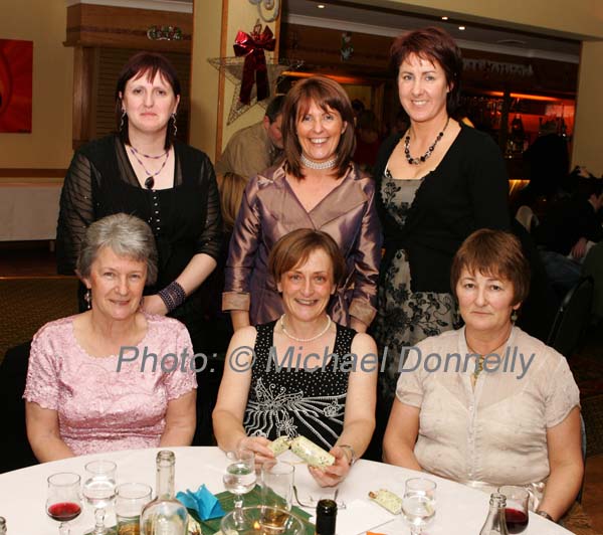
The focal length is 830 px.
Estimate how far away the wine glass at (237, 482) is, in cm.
187.3
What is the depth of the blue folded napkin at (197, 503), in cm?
182.5
